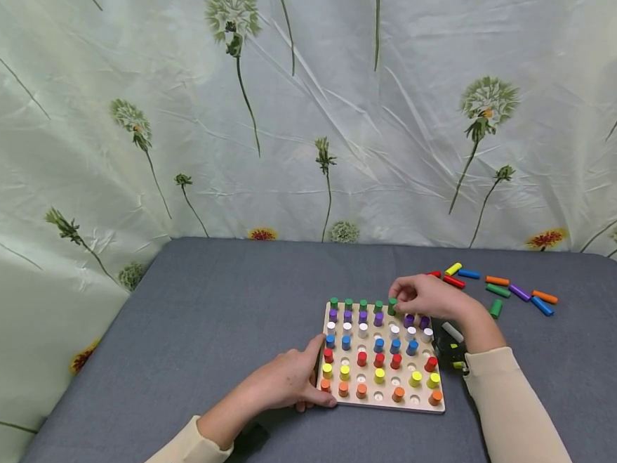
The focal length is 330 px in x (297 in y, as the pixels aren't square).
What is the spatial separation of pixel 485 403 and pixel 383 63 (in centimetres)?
53.8

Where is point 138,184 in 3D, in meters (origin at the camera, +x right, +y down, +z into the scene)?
(-0.362, -0.112, 0.717)

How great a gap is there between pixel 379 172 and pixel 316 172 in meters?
0.122

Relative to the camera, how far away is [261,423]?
469 mm

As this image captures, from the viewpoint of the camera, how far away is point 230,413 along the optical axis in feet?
1.303

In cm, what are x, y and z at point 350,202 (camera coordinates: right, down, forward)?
(8.7, -6.7, 67.5)

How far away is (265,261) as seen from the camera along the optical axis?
2.431ft

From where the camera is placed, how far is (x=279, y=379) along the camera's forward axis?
1.425ft

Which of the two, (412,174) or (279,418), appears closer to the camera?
(279,418)

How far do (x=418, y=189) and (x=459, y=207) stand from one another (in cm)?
9.7

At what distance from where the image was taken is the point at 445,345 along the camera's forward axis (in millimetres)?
517

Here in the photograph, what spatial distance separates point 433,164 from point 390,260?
24.0 centimetres

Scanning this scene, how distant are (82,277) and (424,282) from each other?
566 mm

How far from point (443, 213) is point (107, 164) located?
0.668 meters

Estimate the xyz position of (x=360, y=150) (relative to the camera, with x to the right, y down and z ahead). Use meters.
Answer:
(0.096, -0.163, 0.601)

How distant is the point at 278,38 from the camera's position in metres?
0.486

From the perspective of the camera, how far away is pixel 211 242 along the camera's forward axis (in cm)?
80.1

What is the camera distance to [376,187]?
653 mm

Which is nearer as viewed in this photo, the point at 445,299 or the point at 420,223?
the point at 445,299

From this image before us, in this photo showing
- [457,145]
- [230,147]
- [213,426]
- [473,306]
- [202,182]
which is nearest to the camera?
[213,426]

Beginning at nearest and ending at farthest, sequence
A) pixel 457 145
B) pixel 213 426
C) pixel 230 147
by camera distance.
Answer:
1. pixel 213 426
2. pixel 457 145
3. pixel 230 147

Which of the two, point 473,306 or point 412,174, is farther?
point 412,174

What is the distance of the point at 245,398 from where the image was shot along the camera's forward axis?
0.410 metres
